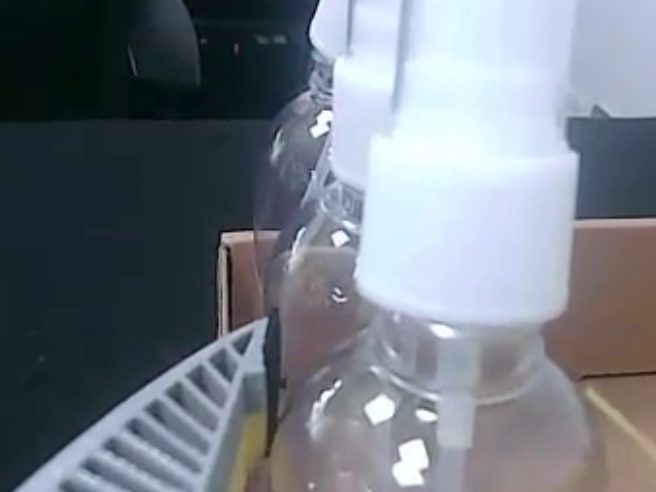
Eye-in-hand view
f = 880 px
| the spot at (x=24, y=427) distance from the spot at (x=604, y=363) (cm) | 16.3 |
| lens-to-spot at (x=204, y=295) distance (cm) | 30.6 |
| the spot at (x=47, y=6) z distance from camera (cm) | 53.2 |
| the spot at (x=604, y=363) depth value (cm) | 25.8 |
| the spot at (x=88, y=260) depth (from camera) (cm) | 32.3 |
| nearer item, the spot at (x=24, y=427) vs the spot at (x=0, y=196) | spot at (x=24, y=427) |
